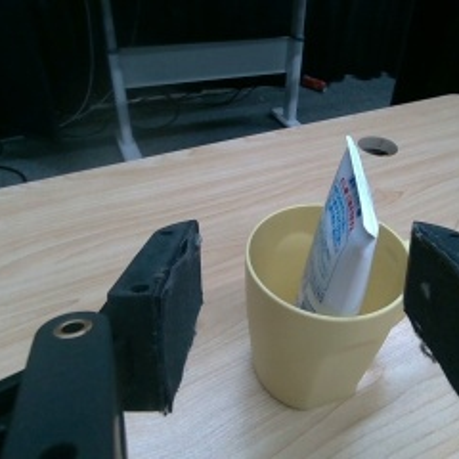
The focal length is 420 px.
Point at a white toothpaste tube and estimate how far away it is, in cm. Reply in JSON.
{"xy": [341, 253], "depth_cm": 16.3}
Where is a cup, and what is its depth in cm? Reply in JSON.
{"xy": [316, 349], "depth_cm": 20.0}
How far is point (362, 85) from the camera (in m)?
2.433
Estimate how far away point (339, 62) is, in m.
2.348
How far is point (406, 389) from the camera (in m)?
0.270
